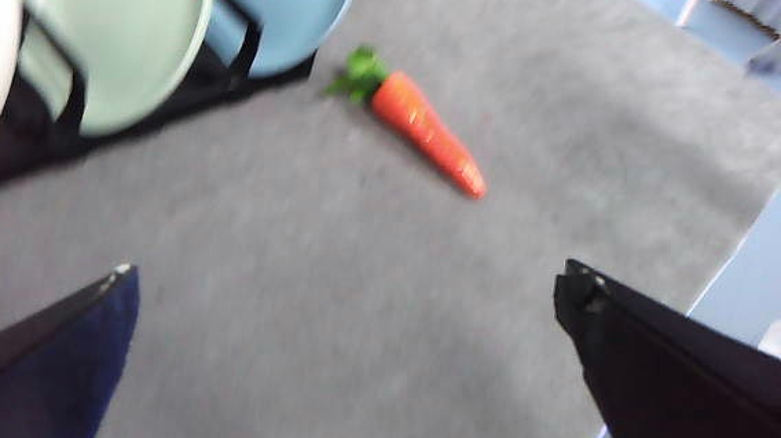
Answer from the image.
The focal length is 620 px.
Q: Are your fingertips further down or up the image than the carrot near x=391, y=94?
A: down
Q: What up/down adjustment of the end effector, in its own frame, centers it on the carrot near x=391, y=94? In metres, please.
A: down 0.072
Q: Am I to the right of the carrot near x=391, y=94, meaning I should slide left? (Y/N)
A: N
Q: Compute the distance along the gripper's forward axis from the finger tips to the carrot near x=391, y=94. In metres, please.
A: 0.436
